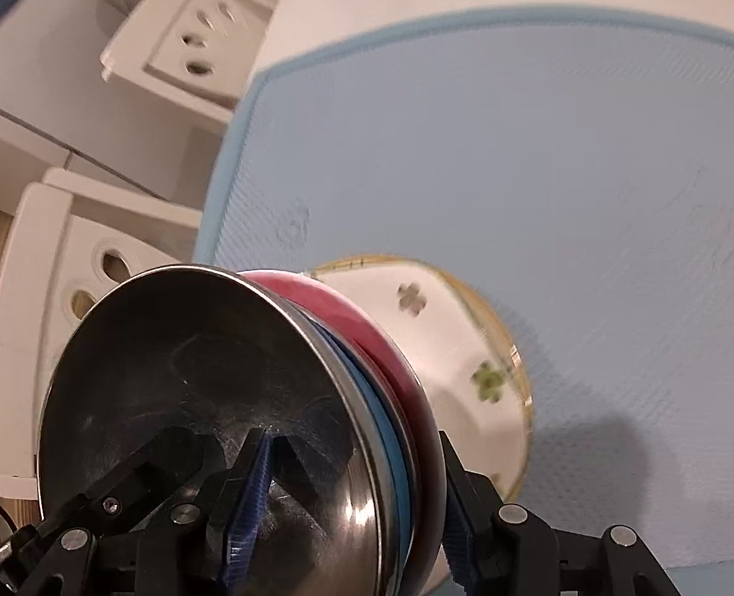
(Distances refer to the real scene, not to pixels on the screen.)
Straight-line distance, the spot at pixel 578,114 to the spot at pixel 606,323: 6 in.
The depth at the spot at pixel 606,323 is 7 in.
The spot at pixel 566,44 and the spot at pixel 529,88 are 3 in apart.
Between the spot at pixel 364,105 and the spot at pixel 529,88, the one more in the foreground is the spot at pixel 529,88.
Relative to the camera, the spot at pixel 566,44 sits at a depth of 9 in.
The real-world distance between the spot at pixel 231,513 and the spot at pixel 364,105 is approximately 12 in.
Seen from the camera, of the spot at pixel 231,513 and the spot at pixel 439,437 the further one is the spot at pixel 439,437.
